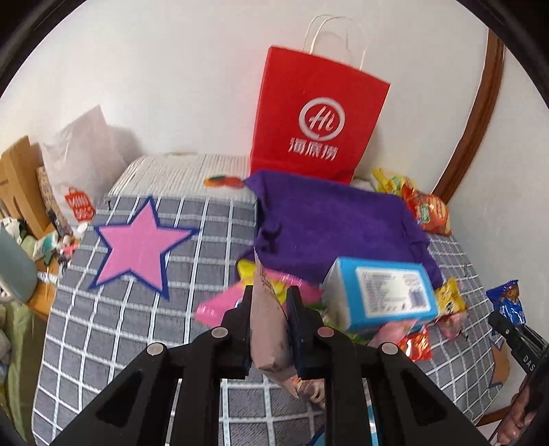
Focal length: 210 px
Q1. Find a red paper bag and give the pixel.
A1. 315,119

Q2. Tell me if point 396,244 is farther away than point 366,160. Answer yes or no.
A2. no

Q3. Which sits further from the lens, the purple towel at 330,219 or point 200,231?
A3. That's the purple towel at 330,219.

Q4. depth from camera for the grey checked bedspread at 130,325
A4. That's 187mm.

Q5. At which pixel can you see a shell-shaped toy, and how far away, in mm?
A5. I'd need a view that shows the shell-shaped toy, and this one doesn't.

